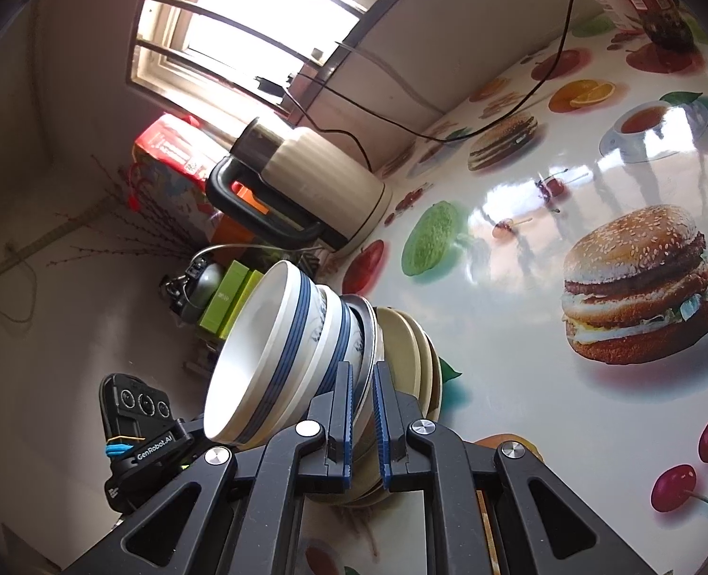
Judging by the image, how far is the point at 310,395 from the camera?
124 millimetres

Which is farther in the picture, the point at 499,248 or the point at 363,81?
the point at 363,81

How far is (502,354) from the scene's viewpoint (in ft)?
0.474

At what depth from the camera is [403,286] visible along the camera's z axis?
26.9 cm

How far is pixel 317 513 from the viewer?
18.8 centimetres

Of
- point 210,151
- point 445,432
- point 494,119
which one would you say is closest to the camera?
point 445,432

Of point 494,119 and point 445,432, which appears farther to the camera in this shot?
point 494,119

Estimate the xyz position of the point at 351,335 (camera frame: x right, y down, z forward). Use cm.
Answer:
(-0.1, 2.4, 14.5)

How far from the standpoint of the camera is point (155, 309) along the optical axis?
95.1cm

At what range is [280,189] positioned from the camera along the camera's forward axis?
37.8cm

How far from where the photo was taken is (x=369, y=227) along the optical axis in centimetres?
41.2

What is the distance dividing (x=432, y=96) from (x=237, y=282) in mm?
505

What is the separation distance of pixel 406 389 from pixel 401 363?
20 mm

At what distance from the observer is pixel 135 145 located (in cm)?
47.6

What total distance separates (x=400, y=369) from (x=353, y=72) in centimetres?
50.6

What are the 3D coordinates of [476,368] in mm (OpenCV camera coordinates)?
(71, 47, 155)

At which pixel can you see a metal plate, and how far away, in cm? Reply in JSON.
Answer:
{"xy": [370, 347], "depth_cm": 14.5}

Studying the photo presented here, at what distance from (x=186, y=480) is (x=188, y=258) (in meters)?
0.986
